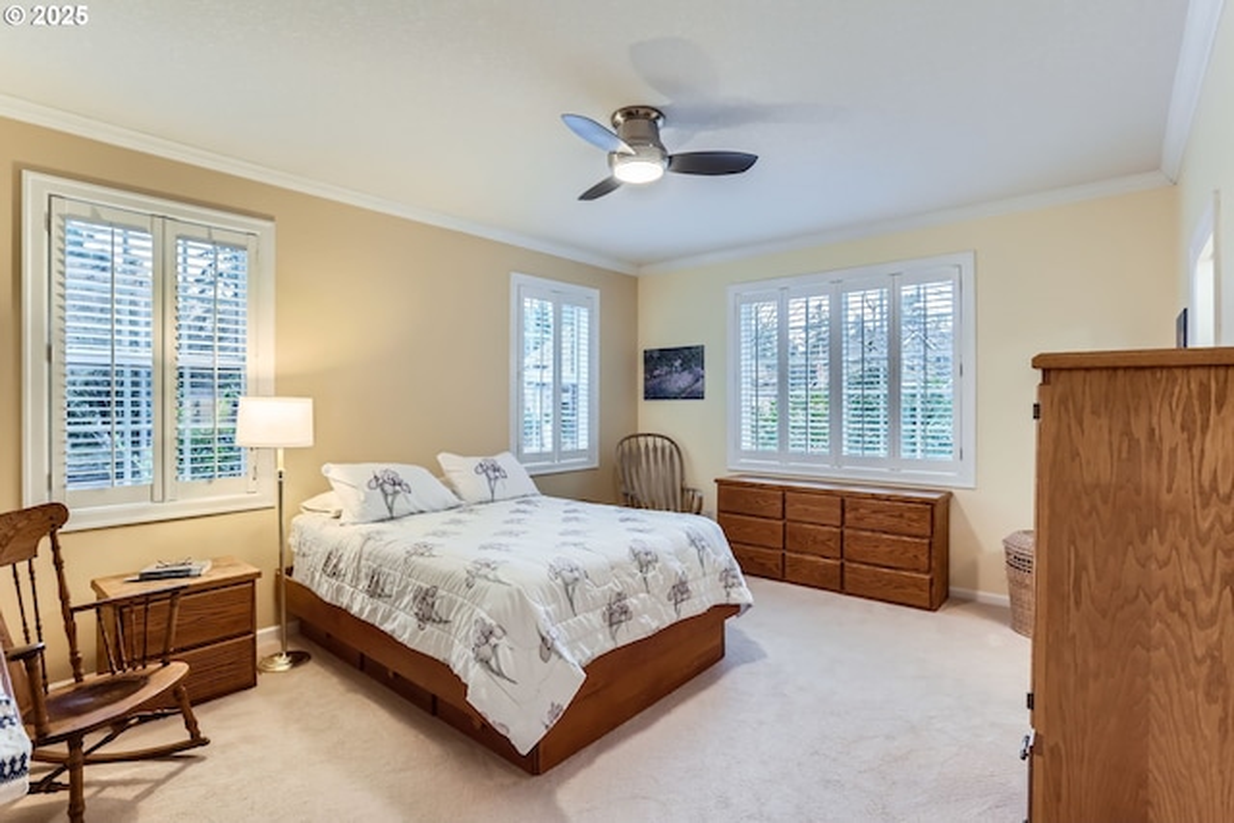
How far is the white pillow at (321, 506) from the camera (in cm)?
339.6
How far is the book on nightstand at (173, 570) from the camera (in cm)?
272.3
